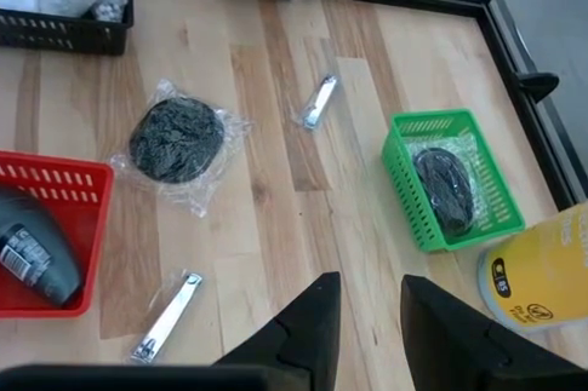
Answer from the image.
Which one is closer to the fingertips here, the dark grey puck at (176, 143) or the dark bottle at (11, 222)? the dark bottle
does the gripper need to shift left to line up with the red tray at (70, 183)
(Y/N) Y
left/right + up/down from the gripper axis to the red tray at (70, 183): left: 21.4 cm, down: 2.4 cm
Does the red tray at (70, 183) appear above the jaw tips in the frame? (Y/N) Y
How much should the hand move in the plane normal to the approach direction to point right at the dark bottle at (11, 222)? left: 23.0 cm, down: 3.9 cm
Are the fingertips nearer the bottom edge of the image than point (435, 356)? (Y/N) N
